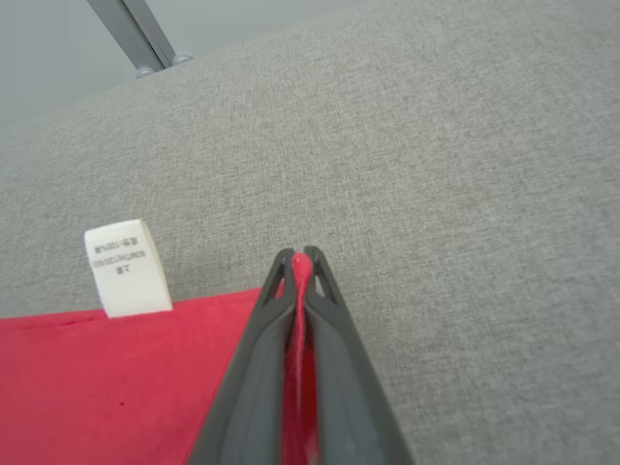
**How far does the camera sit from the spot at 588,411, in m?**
0.095 metres

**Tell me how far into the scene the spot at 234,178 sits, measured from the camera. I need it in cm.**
16.2 centimetres

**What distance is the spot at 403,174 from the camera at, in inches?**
5.7 inches

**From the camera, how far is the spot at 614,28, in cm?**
17.2 centimetres

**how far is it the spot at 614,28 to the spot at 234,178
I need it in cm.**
22.0 centimetres

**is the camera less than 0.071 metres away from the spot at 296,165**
no

